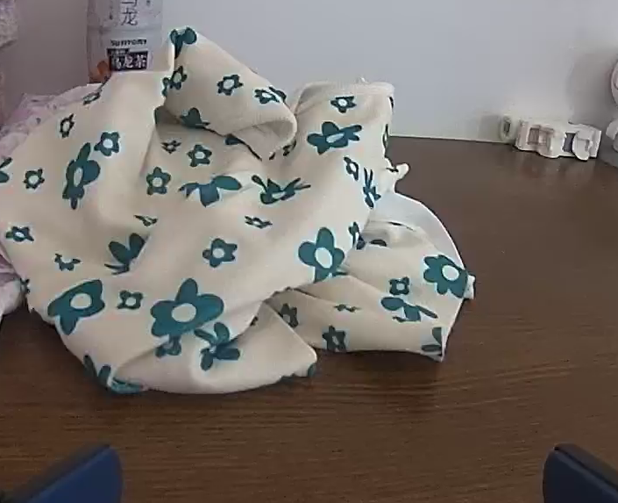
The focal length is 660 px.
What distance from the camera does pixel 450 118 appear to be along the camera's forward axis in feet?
2.13

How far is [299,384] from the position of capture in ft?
0.93

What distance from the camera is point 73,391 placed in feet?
0.86

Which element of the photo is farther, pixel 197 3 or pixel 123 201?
pixel 197 3

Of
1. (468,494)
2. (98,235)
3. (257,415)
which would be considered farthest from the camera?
(98,235)

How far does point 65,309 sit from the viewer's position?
276 mm

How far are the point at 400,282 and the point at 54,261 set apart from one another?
6.95 inches

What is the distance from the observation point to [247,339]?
0.28 m

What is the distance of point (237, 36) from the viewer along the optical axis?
571mm

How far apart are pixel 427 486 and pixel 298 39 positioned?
1.492 ft

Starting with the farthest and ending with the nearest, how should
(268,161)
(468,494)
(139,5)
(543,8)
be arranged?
(543,8)
(139,5)
(268,161)
(468,494)

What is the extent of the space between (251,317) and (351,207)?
82 mm

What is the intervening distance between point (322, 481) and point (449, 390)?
85mm

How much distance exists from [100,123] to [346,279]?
0.15 meters

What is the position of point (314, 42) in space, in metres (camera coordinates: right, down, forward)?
(0.004, -0.195, 0.587)

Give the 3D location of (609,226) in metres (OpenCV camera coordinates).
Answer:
(0.244, -0.023, 0.490)

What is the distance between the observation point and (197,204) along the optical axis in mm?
308

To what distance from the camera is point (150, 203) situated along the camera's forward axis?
32.0 cm

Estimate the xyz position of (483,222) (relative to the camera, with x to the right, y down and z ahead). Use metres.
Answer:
(0.127, -0.022, 0.464)

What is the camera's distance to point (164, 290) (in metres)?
0.28

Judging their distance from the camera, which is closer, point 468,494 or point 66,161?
point 468,494

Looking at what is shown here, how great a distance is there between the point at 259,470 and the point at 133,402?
0.06 m

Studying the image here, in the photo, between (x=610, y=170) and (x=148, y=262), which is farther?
(x=610, y=170)
